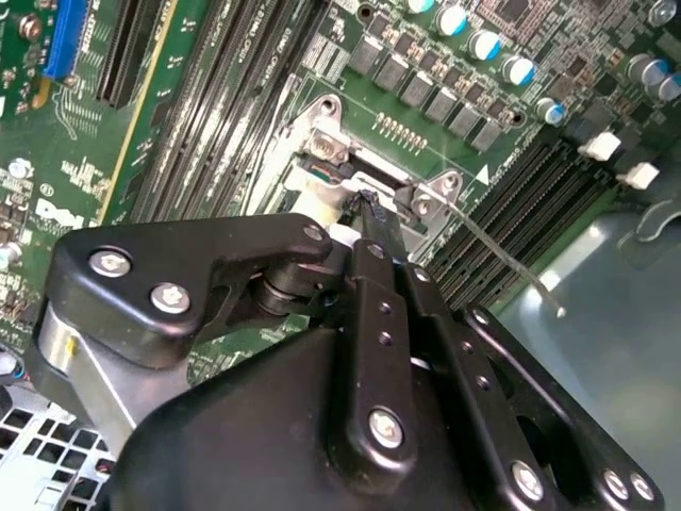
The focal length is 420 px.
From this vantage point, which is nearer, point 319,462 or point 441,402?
point 319,462

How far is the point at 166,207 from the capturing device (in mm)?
172

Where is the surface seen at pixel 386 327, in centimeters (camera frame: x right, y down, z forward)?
(1.0, 1.6, 8.9)

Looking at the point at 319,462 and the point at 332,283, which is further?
the point at 332,283

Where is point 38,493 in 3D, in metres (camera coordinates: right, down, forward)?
(-0.167, 0.134, 0.232)

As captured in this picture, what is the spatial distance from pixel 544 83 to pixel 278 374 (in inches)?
5.43

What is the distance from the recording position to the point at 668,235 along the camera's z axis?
0.492 ft

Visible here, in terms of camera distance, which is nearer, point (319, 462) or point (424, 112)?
point (319, 462)

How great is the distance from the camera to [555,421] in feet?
0.321

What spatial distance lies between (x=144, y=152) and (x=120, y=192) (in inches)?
0.64

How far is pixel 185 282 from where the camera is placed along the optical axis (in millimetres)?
77

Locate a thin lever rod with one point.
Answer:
(500, 250)

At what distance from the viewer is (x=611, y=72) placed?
5.76 inches

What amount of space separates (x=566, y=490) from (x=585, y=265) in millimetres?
118

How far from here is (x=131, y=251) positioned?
77 millimetres

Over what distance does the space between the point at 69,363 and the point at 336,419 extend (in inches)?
1.93

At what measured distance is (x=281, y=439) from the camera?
0.207 feet

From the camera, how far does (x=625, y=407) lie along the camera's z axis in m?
0.137
